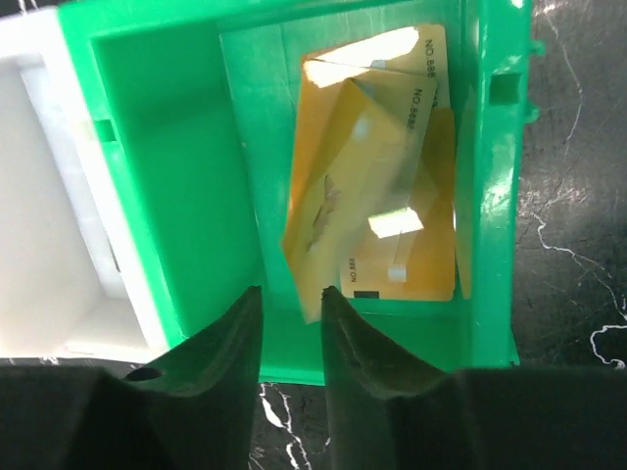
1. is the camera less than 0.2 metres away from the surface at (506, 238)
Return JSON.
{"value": true}
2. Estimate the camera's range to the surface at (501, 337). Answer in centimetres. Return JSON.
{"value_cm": 11.9}
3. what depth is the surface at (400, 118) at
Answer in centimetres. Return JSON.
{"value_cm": 16.2}
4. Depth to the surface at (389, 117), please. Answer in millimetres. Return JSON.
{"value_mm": 155}
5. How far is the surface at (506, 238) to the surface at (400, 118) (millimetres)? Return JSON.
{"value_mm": 73}
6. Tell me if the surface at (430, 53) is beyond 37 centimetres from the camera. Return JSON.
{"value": false}
